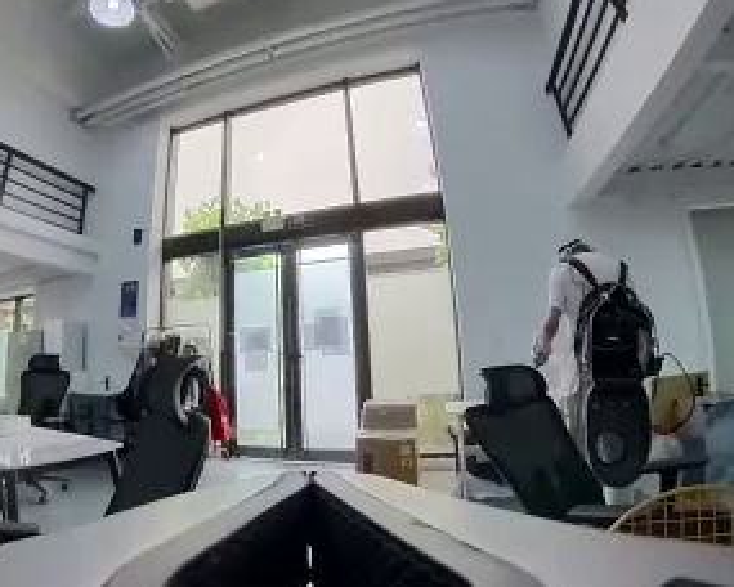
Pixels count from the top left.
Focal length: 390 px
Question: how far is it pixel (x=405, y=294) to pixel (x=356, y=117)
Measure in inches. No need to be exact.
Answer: Roughly 92 in

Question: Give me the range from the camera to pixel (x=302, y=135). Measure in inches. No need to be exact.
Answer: Roughly 188 in

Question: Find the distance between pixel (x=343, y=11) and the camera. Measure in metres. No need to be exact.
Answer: Roughly 4.34 m

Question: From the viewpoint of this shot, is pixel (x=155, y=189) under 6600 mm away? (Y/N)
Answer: Y

